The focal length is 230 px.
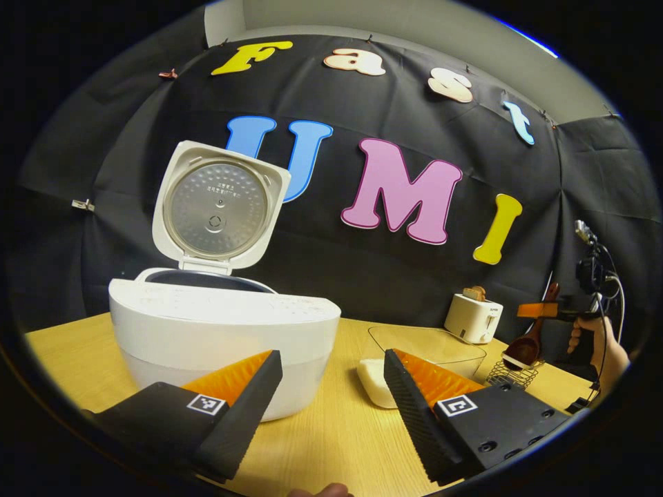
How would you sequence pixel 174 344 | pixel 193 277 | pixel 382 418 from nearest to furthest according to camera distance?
pixel 174 344, pixel 382 418, pixel 193 277

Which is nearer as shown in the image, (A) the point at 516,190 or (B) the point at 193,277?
(B) the point at 193,277

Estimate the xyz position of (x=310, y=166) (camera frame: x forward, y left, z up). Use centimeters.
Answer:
(58.0, 6.0, 26.4)

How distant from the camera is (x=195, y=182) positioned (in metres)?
0.317

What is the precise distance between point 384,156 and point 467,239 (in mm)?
397

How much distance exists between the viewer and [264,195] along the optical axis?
1.285ft

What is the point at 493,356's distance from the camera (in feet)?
1.438

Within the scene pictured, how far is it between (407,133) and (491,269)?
594 millimetres

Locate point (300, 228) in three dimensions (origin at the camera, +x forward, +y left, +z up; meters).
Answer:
(0.627, 0.090, 0.067)

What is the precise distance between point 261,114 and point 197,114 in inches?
9.76

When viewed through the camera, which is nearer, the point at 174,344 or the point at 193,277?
the point at 174,344

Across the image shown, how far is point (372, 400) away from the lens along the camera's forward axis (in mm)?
252

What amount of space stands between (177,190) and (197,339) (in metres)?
0.312

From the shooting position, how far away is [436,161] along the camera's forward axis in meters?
0.588

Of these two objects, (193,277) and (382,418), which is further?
(193,277)

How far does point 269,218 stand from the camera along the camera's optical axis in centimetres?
41.7

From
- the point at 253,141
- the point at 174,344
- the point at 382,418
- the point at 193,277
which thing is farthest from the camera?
the point at 253,141

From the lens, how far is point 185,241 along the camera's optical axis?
341 mm

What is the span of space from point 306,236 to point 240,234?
0.849 feet

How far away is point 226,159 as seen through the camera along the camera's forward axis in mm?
325

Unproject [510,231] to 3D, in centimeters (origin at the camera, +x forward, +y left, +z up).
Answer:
(59.3, -63.0, 7.3)

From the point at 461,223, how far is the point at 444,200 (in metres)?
0.103

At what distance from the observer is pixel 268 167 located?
0.365 metres
